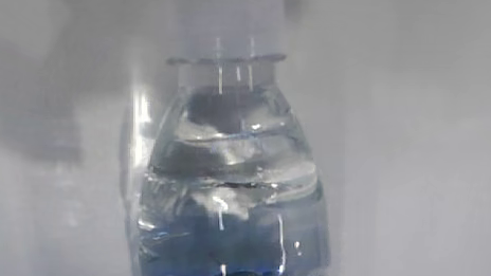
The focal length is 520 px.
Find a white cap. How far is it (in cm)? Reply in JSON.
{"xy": [222, 22], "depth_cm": 13.0}
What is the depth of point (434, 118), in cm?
20.0
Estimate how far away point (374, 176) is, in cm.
20.2
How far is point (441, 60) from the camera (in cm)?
19.2
